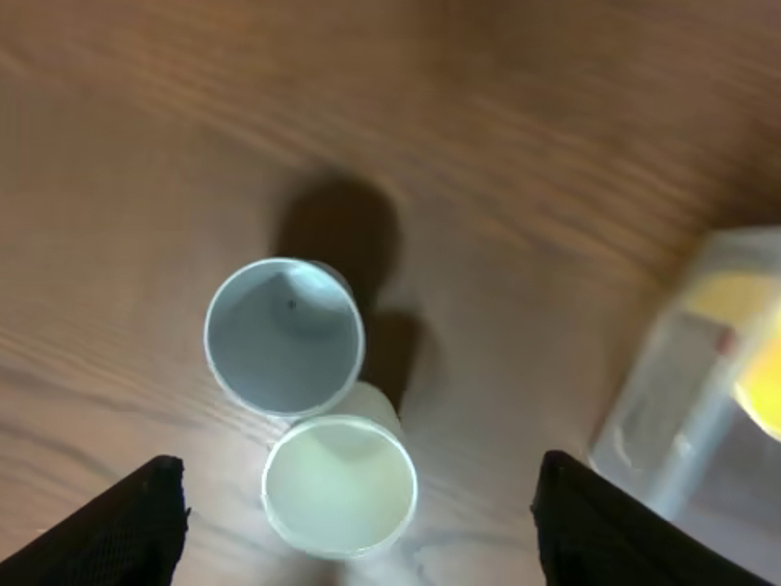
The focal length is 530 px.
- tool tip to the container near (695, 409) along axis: 11.3 cm
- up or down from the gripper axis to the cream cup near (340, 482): Down
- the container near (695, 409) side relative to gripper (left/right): Right
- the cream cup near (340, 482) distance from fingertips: 23.0 cm
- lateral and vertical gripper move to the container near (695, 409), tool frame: 15.2 cm right, 7.4 cm down
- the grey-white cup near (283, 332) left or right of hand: Left
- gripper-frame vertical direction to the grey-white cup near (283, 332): Down
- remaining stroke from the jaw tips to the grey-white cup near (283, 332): 21.9 cm
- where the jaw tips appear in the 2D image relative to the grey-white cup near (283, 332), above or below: Below
